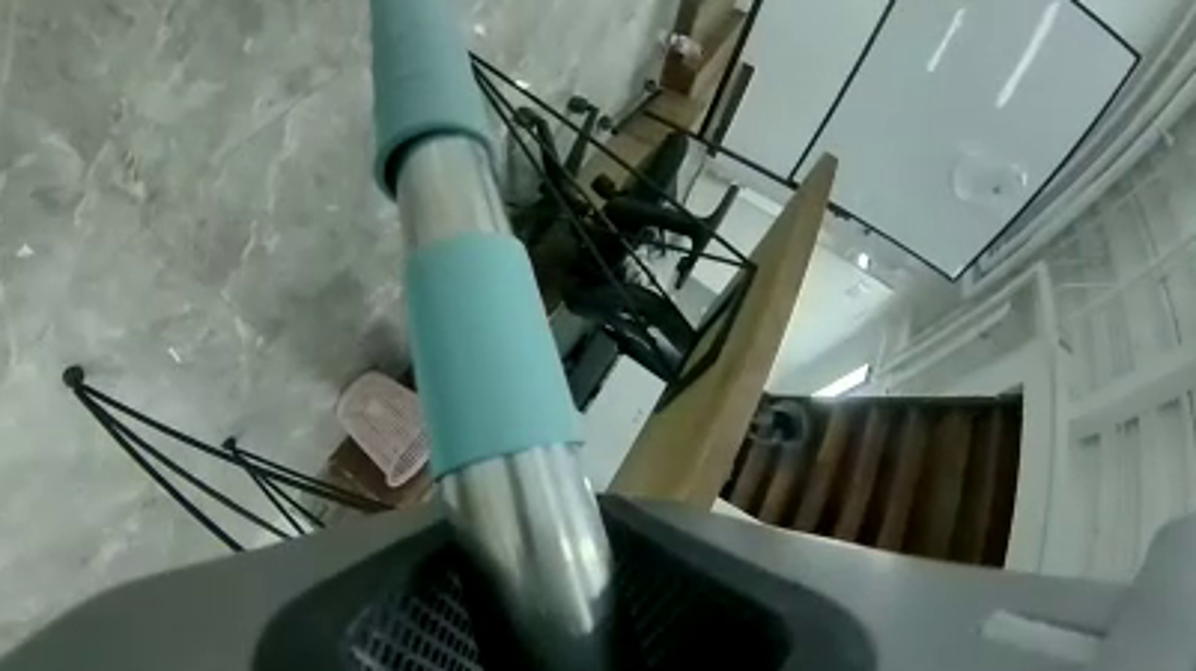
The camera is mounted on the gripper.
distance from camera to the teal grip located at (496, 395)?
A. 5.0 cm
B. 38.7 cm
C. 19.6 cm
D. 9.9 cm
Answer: D
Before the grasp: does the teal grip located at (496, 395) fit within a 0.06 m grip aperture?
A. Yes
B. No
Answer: A
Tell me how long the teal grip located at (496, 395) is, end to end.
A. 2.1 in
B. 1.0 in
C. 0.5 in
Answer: A
